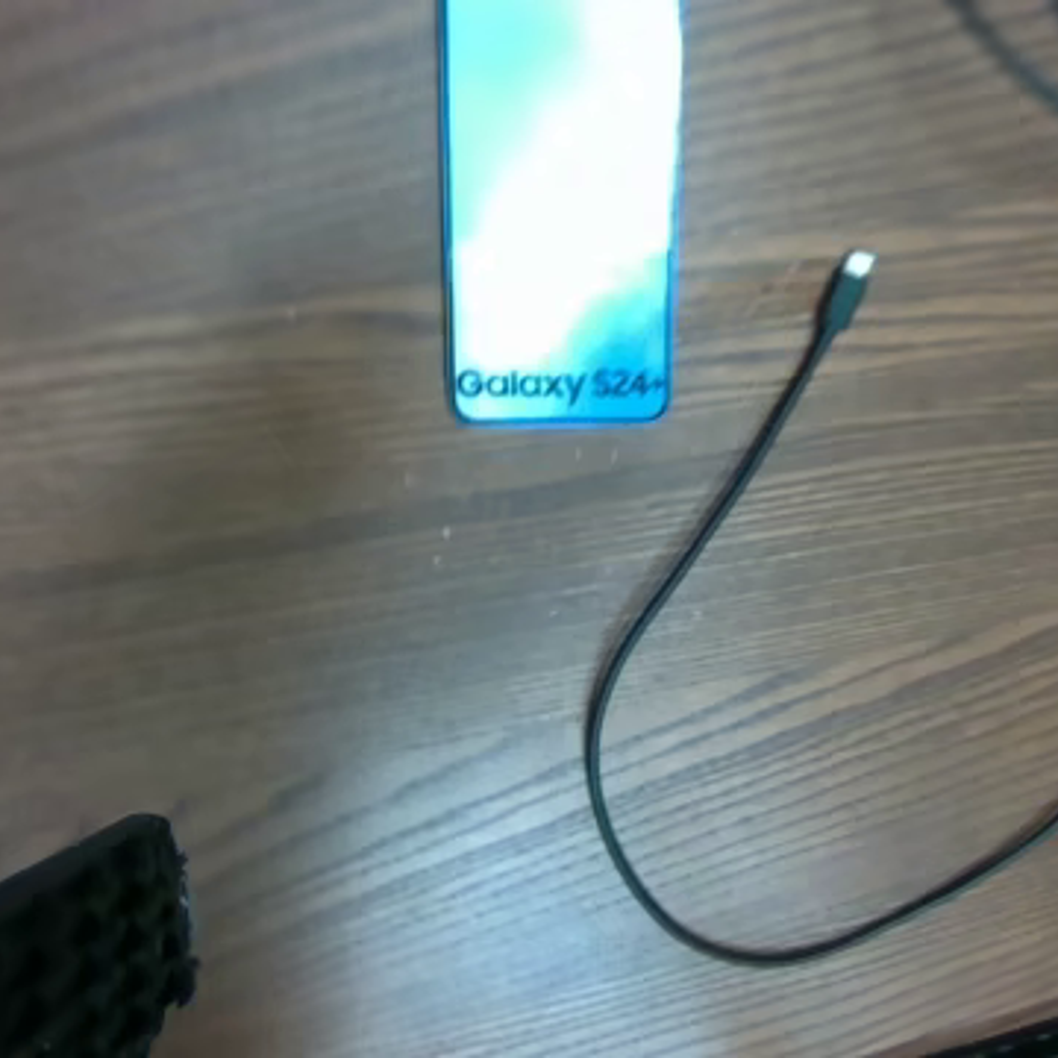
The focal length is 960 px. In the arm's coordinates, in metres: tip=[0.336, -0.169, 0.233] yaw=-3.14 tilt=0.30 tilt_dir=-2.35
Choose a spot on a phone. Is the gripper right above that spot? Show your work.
Phone: at (562, 69)
Spot straight below the gripper: (490, 457)
Offset right in the image ≈ 0.025 m
Offset up in the image ≈ 0.125 m
Image right, in the arm's axes = (cos(yaw), sin(yaw)) = (cos(-3.14), sin(-3.14)) = (-1.000, -0.002)
Image up, in the arm's axes = (-sin(yaw), cos(yaw)) = (0.002, -1.000)
Move = offset right × image right + offset up × image up = 0.025 × (-1.000, -0.002) + 0.125 × (0.002, -1.000) = (-0.025, -0.125) m
Target = tip + move = (0.336, -0.169) + (-0.025, -0.125) = (0.311, -0.294) m
Length of the move = √((-0.025)² + (-0.125)²) = 0.127 m
Lined up (within 0.02 m)? 0.127 ≥ 0.02, so no
